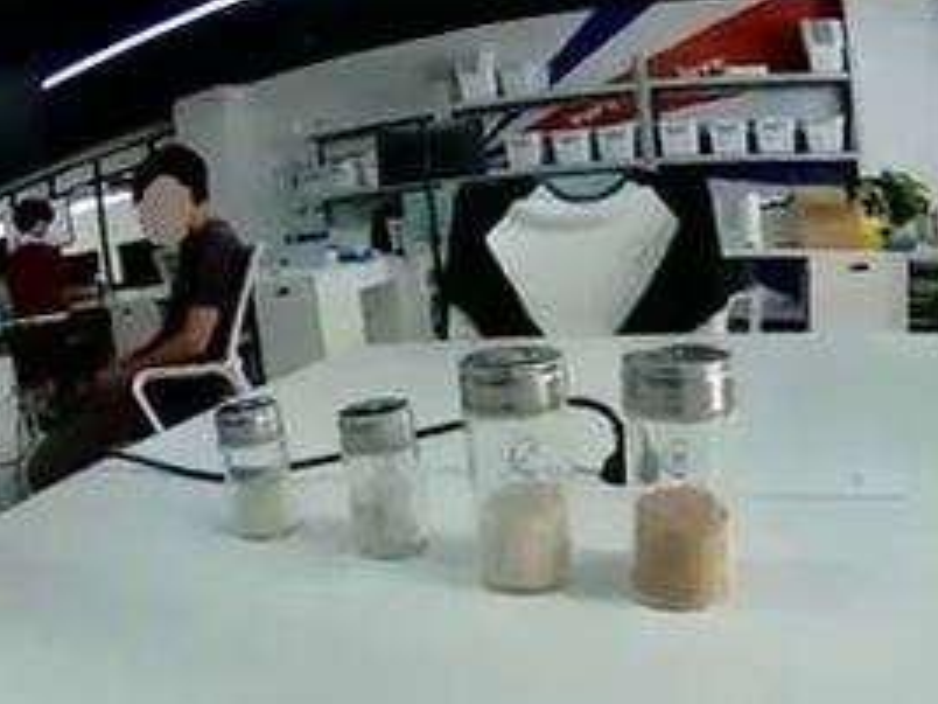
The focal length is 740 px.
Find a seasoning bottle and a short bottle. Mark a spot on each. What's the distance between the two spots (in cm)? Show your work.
Seasoning bottle: at (512, 387), depth: about 36.5 cm
Short bottle: at (379, 450), depth: about 43.2 cm
Offset across the image: about 8.3 cm
Depth offset = 43.2 - 36.5 = 6.7 cm
Total distance = sqrt(offset across the image^2 + depth offset^2) = sqrt(8.3^2 + 6.7^2) = 10.7 cm
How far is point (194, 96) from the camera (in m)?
5.475
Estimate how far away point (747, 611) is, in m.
0.351
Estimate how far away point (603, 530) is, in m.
0.463
